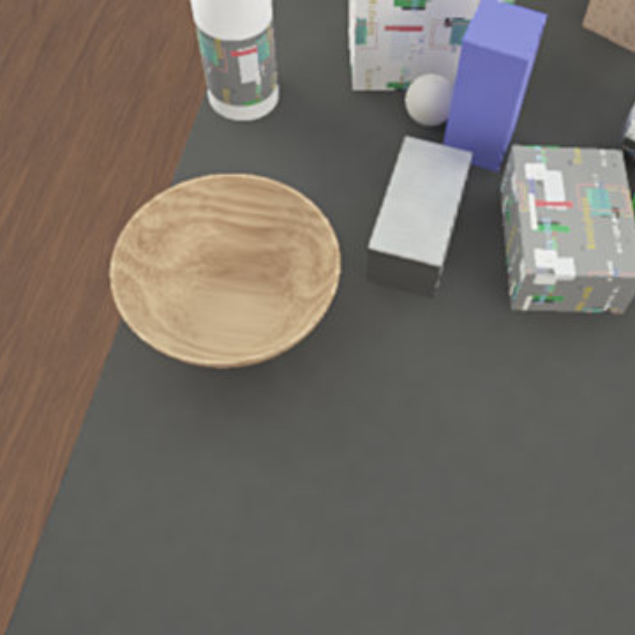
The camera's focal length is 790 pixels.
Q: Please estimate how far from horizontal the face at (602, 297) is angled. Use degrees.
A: 90 deg
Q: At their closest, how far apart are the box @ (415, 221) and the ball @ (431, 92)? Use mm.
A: 45 millimeters
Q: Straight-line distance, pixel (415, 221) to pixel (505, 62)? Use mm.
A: 123 millimeters
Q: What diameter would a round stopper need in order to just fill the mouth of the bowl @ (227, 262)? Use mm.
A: 138 millimeters
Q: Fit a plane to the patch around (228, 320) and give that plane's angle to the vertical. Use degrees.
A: 90 deg
